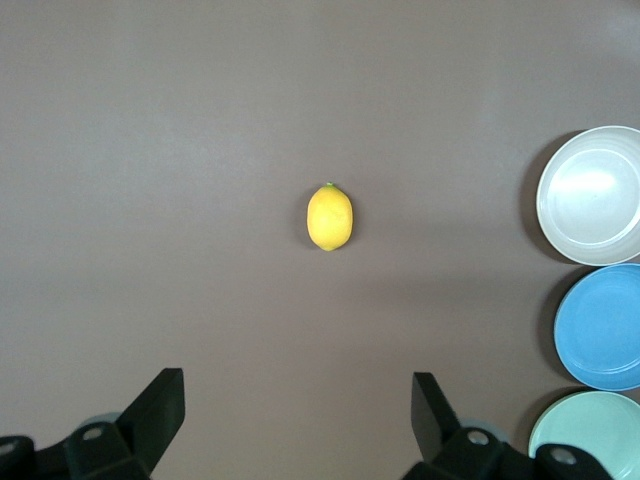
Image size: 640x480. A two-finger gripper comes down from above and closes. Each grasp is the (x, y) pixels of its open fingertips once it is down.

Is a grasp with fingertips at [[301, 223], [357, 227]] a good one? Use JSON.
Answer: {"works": true}

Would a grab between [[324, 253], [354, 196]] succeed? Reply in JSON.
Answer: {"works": true}

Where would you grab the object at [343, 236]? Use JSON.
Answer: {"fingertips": [[300, 216], [358, 216]]}

